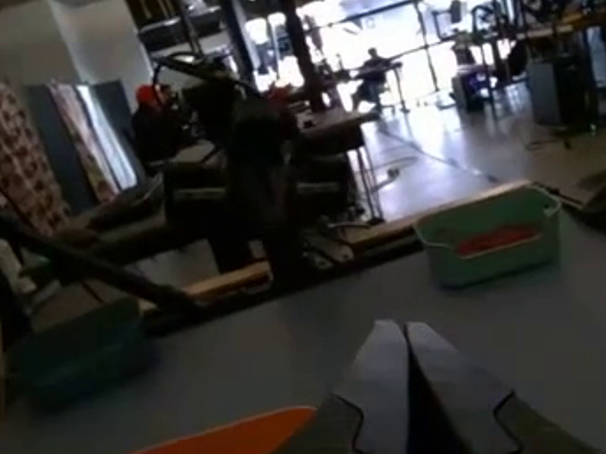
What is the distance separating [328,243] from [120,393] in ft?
1.072

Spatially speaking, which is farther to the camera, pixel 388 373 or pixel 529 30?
pixel 529 30

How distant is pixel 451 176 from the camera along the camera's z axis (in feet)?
12.578

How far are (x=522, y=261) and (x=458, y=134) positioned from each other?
14.818 feet

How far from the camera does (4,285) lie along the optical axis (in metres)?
0.731

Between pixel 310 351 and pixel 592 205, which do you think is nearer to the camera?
pixel 310 351

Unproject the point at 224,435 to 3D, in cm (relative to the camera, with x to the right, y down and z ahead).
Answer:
(-5.3, 14.3, 39.0)

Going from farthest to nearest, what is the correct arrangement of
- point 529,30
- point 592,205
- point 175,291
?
point 529,30
point 175,291
point 592,205

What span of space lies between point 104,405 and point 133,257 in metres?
0.569

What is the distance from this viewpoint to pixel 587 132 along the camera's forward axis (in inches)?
157.52

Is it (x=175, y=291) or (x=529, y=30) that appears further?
(x=529, y=30)

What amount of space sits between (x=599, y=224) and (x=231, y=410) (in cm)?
45.8

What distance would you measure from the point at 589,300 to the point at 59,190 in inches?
186.75

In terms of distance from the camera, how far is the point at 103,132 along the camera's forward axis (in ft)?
16.001

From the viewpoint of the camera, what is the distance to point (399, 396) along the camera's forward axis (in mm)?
72

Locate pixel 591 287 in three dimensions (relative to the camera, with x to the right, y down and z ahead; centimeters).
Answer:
(28.0, 5.9, 52.7)

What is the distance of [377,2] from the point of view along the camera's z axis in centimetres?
480.7

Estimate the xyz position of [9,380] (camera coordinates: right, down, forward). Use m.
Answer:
(-0.335, 0.178, 0.676)

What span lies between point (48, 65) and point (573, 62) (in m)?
4.076

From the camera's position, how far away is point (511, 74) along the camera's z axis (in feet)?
16.042

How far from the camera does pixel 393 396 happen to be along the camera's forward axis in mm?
72

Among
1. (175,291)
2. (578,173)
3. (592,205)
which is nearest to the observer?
(592,205)

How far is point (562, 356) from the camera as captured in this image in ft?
1.450
